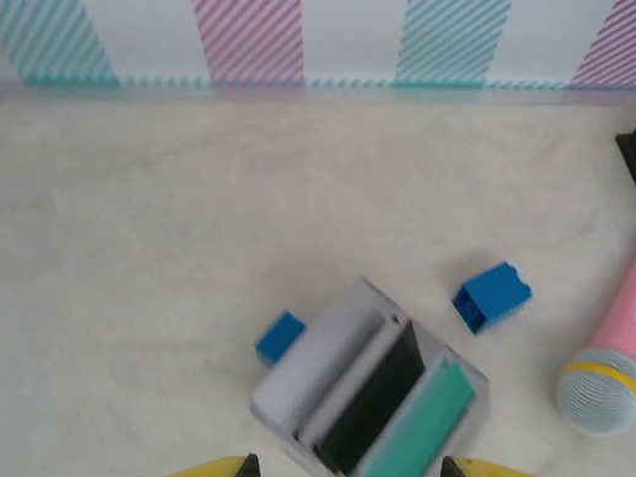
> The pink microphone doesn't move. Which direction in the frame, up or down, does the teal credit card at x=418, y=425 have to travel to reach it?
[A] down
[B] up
B
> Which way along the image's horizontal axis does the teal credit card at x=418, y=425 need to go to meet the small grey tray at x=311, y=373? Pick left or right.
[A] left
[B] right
A
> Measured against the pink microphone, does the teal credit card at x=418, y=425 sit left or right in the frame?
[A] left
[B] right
A
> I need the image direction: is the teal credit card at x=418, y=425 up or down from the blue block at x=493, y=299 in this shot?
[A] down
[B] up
A
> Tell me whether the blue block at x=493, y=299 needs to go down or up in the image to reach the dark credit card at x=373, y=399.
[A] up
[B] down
B
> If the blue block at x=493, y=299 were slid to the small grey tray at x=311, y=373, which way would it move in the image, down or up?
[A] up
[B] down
B
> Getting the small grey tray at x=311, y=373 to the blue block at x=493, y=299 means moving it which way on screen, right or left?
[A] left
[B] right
B
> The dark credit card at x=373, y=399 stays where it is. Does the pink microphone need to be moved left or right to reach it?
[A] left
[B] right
A
